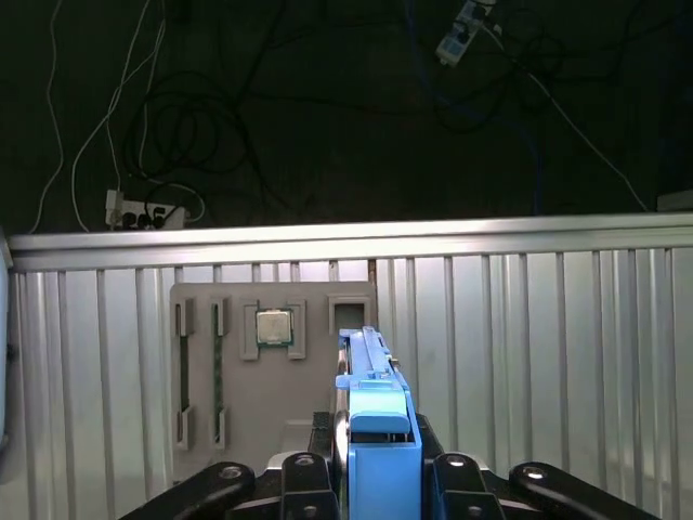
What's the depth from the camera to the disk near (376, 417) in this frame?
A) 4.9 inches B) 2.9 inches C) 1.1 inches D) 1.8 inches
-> A) 4.9 inches
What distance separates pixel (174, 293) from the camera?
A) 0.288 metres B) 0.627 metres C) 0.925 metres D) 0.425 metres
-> D) 0.425 metres
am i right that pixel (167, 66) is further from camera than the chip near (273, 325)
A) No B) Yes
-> B) Yes
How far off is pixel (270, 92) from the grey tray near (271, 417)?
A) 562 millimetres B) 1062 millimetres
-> B) 1062 millimetres
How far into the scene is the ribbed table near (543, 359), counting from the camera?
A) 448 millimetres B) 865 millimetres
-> A) 448 millimetres
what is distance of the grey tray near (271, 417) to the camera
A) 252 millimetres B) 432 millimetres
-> B) 432 millimetres
